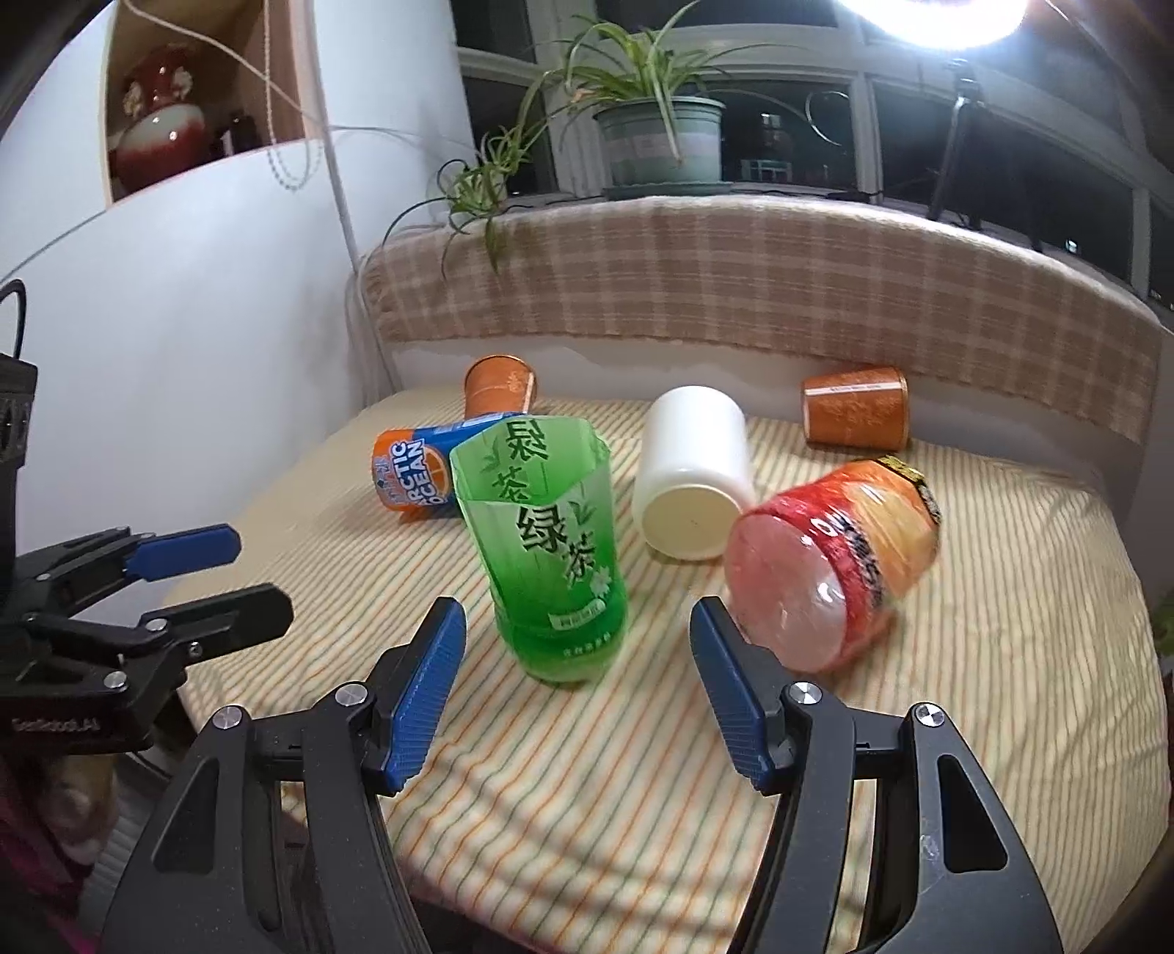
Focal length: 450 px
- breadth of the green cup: 5.1 centimetres
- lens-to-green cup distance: 15.5 centimetres
